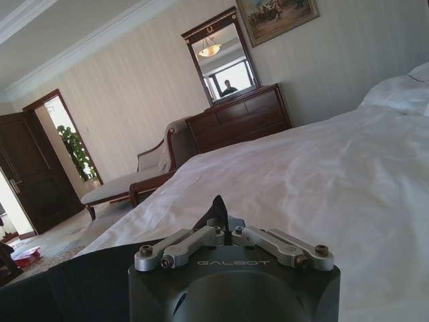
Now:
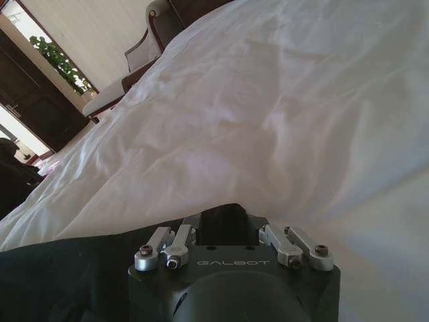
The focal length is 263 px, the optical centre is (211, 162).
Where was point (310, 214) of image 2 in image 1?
out of view
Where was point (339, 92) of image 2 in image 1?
[348, 307]
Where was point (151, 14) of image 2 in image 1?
[170, 130]
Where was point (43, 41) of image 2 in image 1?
[68, 130]
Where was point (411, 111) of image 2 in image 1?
out of view
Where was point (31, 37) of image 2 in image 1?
[60, 126]
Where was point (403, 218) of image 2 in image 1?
out of view
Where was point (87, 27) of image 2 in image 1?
[111, 127]
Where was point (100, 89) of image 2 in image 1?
[105, 180]
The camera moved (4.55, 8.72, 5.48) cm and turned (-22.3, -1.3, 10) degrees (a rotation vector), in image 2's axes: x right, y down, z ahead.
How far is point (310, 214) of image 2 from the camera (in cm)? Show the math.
Same point in image 1: out of view, so can't triangulate
Estimated depth ≈ 19.2 cm
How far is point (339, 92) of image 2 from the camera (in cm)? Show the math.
Same point in image 1: (348, 307)
Lens distortion: small
Corrected for the turn = (348, 307) rotated by (22.3, 1.3, -10) degrees = (353, 171)
Disparity in y = 171 − 92 = 79 px
Pixels from centre = 171 − 162 = 9 px
Depth = (focal length × move down − pixels from centre × move ahead) / disparity = (263 × 8.72 − 9 × 5.48) / 79 = (2293.36 − 49.32) / 79 = 2244.04 / 79 = 28.4 cm
